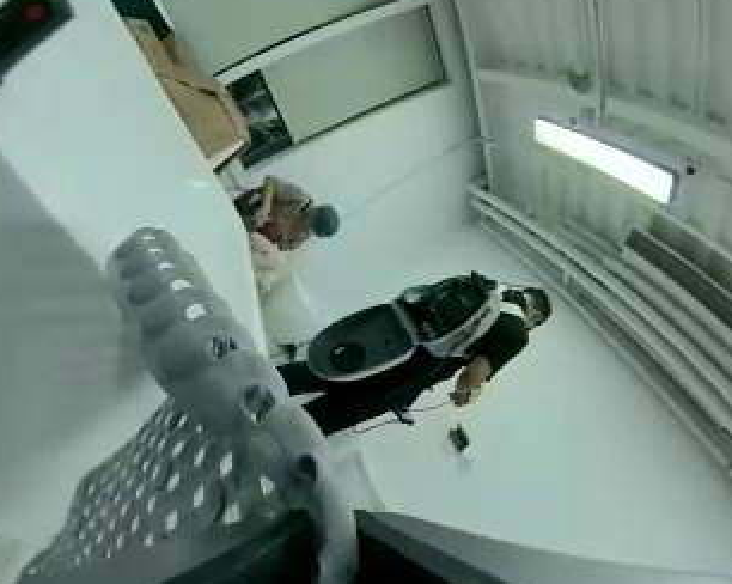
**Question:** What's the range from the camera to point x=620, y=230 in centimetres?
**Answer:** Approximately 251 cm

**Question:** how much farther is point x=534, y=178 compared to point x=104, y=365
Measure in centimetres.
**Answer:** Approximately 298 cm

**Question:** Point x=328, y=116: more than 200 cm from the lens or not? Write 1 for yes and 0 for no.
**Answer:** 1

